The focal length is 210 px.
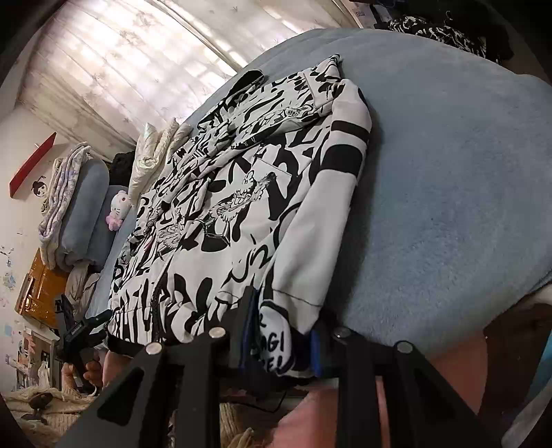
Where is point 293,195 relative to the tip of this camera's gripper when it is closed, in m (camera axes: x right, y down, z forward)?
(0.011, -0.066, 0.019)

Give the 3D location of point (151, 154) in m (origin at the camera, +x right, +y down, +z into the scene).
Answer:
(-0.440, -0.290, 0.606)

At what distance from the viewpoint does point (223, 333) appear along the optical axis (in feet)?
0.26

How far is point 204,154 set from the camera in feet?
1.33

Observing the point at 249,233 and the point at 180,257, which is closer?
the point at 249,233

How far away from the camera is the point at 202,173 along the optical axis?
0.36 metres

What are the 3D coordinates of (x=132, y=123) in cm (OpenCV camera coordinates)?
(-116.8, -93.0, 123.3)

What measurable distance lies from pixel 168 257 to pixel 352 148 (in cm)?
23.6

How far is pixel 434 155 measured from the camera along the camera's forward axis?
0.10 metres

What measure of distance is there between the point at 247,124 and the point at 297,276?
377mm

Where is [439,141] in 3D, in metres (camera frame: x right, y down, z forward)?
(0.112, -0.065, 0.101)

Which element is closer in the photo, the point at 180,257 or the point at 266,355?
the point at 266,355

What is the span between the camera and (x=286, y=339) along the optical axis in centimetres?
8.0

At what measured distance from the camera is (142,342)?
188 millimetres

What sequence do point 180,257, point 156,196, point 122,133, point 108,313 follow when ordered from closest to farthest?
point 180,257 → point 108,313 → point 156,196 → point 122,133

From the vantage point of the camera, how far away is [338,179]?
0.11 metres

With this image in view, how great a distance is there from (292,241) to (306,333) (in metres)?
0.04

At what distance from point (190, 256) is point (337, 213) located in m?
0.15

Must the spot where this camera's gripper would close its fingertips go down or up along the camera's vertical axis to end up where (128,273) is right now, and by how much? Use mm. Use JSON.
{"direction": "down", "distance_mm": 47}

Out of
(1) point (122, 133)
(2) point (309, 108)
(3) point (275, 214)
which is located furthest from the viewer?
(1) point (122, 133)

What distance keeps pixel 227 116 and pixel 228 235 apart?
491 millimetres

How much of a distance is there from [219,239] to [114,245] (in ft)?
3.49

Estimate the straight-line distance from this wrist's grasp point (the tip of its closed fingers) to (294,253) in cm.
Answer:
4.4

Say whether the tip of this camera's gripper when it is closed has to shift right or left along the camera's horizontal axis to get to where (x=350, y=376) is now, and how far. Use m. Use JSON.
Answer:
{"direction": "right", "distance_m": 0.022}

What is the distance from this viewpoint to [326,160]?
11.8cm

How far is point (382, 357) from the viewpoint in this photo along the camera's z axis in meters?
0.06

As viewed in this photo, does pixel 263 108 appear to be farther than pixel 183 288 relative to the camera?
Yes
